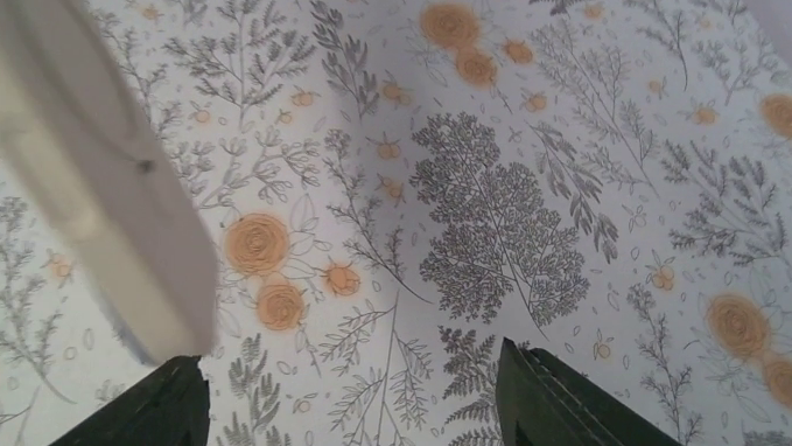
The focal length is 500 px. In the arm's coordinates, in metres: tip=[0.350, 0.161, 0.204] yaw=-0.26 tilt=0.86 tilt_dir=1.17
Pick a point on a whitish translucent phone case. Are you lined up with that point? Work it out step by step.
Whitish translucent phone case: pixel (2, 22)
Where the gripper would land, going straight down: (312, 406)
Gap right in the image ≈ -0.071 m
Gap up in the image ≈ 0.062 m
Image right, in the arm's axes = (cos(yaw), sin(yaw)) = (cos(-0.26), sin(-0.26)) = (0.966, -0.257)
Image up, in the arm's axes = (-sin(yaw), cos(yaw)) = (0.257, 0.966)
Move = gap right · image right + gap up · image up = -0.071 · (0.966, -0.257) + 0.062 · (0.257, 0.966) = (-0.053, 0.078) m
Target = tip + move = (0.350, 0.161) + (-0.053, 0.078) = (0.297, 0.239) m
Length of the move = √((-0.053)² + 0.078²) = 0.094 m
Lined up (within 0.02 m)? 0.094 ≥ 0.02, so no
